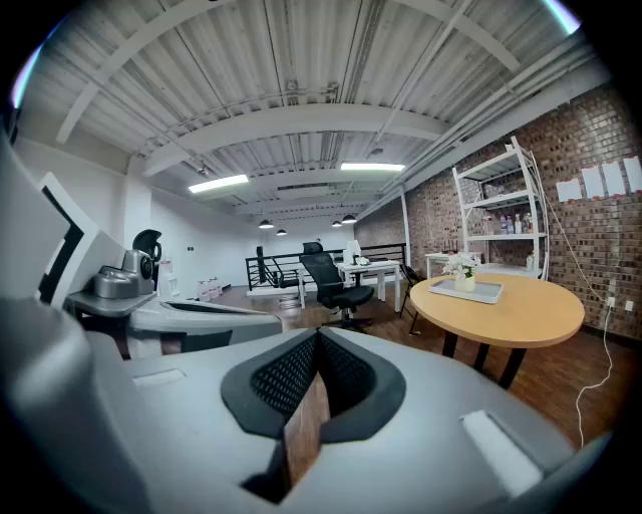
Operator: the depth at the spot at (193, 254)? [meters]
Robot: Maybe 3.257 m.
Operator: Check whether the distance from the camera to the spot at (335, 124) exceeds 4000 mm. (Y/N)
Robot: N
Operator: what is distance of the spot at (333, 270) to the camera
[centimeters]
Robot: I'd say 204.6 cm.
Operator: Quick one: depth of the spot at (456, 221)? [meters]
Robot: Roughly 2.220 m from the viewpoint.
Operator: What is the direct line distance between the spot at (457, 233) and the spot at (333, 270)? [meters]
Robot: 2.468 m
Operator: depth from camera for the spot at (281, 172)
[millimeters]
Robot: Close to 3333 mm.
